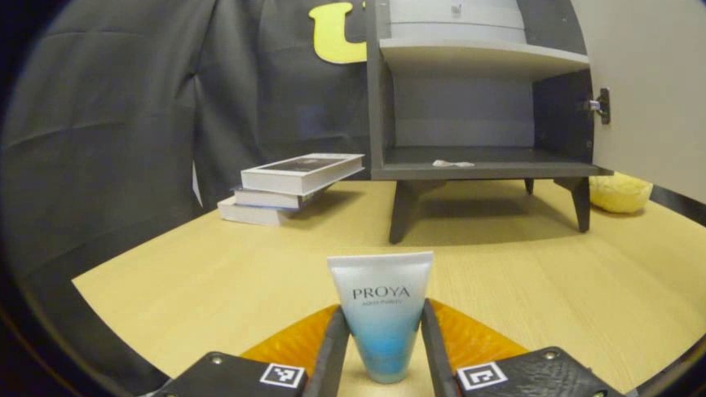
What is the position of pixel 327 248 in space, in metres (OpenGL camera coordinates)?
(-0.045, -0.097, -0.438)

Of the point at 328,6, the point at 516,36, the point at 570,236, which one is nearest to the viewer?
the point at 570,236

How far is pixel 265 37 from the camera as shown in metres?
0.823

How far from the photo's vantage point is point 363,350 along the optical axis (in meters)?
0.136

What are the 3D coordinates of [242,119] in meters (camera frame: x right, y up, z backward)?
(-0.454, 0.347, -0.939)

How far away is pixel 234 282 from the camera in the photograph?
337 mm

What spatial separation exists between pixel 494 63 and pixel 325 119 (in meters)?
0.655

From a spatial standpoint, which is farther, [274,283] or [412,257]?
[274,283]

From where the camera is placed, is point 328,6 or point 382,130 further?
point 328,6

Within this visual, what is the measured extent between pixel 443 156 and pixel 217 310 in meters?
0.451

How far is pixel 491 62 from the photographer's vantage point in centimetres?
34.1

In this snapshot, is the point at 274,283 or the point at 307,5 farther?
the point at 307,5

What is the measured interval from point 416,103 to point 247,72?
0.717 metres

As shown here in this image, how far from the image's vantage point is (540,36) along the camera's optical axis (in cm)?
37.6

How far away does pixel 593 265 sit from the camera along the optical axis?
24.3 cm

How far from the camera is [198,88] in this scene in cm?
87.4

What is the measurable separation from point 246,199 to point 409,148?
15.52 inches

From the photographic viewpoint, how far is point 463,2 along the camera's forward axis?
18.50 inches

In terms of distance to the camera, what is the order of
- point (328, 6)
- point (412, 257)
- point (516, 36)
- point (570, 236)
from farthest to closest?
point (328, 6) → point (516, 36) → point (570, 236) → point (412, 257)

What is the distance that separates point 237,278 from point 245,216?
25.2 cm

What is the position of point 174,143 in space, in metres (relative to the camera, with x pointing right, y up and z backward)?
(-0.706, 0.219, -0.825)

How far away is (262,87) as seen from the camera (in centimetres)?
88.8

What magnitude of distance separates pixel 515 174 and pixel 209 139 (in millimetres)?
1085
